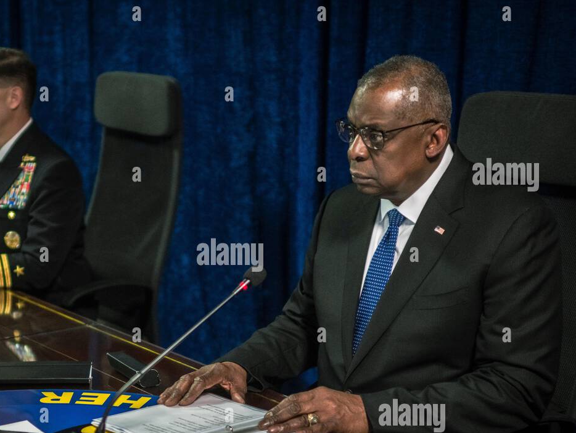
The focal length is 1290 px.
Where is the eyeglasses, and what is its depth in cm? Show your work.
Location: (369, 133)
Opposite edges: (338, 134), (438, 120)
Apparent span = sqrt((438 - 338)**2 + (134 - 120)**2) = 101 px
Real span ~ 18.2 cm
Distance = focal length * real span / apparent span = 1290 * 18.2 / 101 = 232.5 cm
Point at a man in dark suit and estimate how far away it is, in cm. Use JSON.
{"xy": [416, 298], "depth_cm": 228.7}
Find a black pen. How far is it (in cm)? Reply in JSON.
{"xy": [3, 432], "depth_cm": 202.2}
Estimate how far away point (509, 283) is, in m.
2.23
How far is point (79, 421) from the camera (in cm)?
210.7
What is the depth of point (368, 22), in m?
3.21
